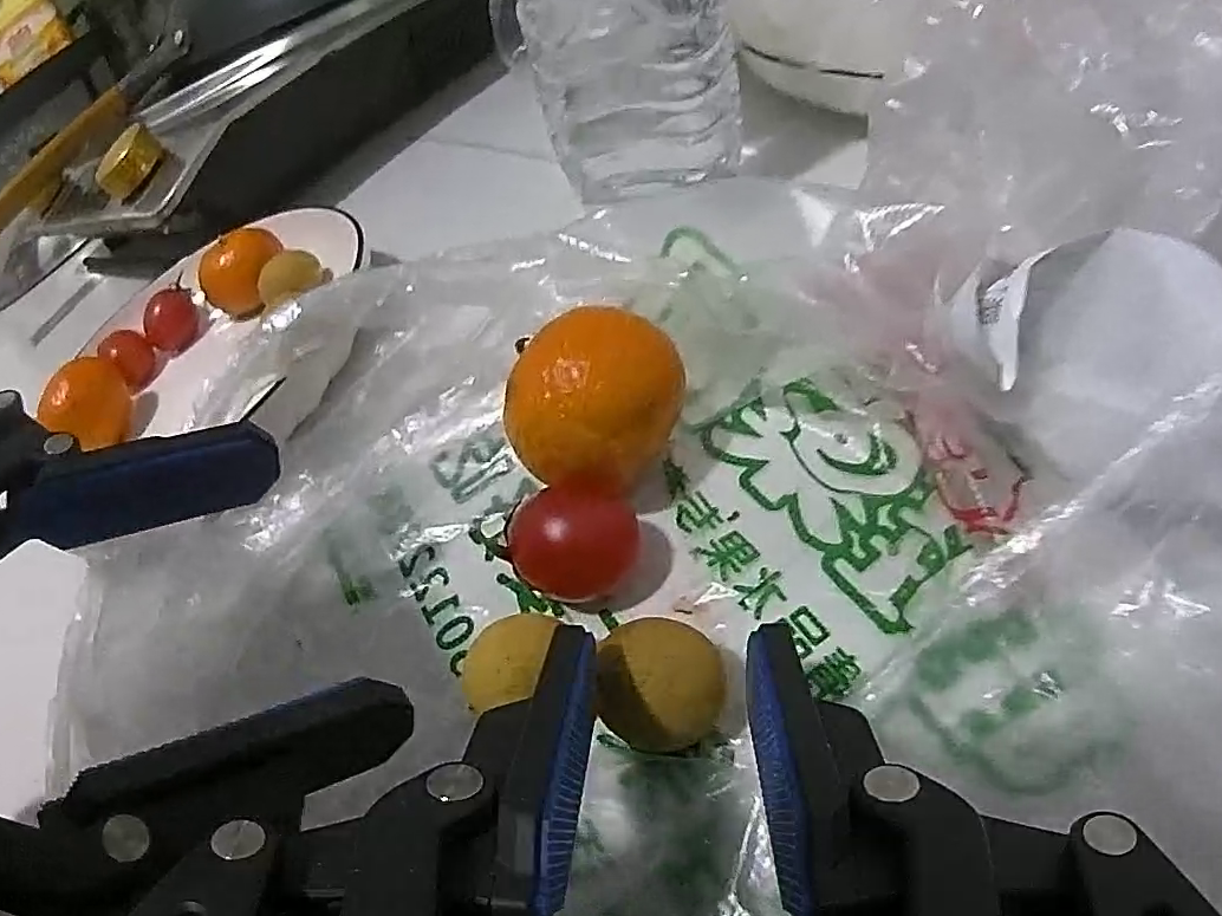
If the plate @ (275, 403) were knocked straight sideways toward the farther of the photo's left and right edges, which edge would it head for, right or left?
Answer: Right.
Suppose you tipped the photo onto its side so its top edge faced right. Which of the larger orange @ (597, 388) or the red round tomato @ (571, 537) would sit nearer the right edge?
Answer: The larger orange.
